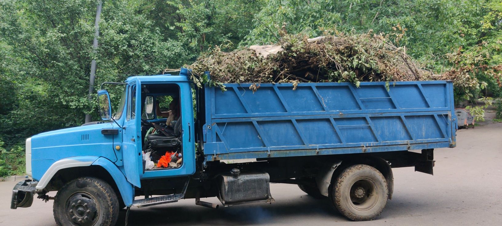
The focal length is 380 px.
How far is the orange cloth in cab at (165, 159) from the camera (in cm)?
567.6
